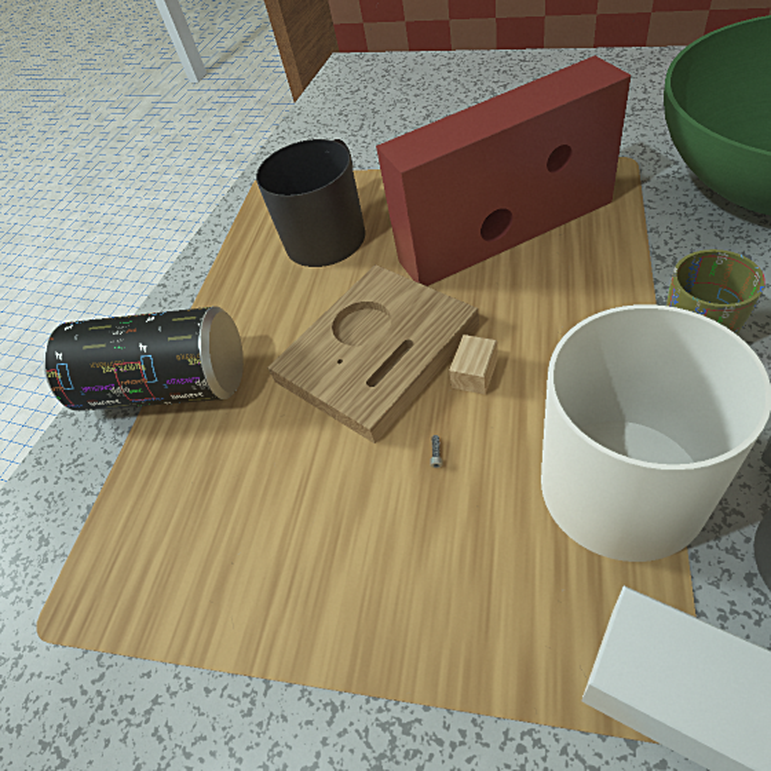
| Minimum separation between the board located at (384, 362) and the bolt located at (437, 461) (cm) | 3.0 centimetres |
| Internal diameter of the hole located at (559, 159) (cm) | 2.2 centimetres |
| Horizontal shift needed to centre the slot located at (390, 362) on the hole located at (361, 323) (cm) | 4.6 centimetres |
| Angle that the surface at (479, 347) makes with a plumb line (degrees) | 90 degrees |
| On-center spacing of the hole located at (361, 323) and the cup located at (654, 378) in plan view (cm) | 20.8 centimetres |
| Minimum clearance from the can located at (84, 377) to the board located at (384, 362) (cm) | 2.5 centimetres |
